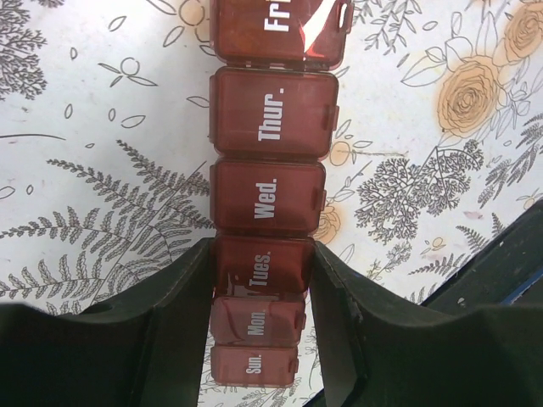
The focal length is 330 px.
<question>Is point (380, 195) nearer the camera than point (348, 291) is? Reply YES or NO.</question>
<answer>NO.</answer>
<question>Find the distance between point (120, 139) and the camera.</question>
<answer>0.137 m from the camera.</answer>
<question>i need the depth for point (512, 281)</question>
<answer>Approximately 0.264 m.</answer>
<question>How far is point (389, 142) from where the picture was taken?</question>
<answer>Depth: 0.174 m.</answer>
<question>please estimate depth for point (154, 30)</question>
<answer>0.124 m or so.</answer>
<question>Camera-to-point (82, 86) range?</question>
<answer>The depth is 0.125 m.</answer>
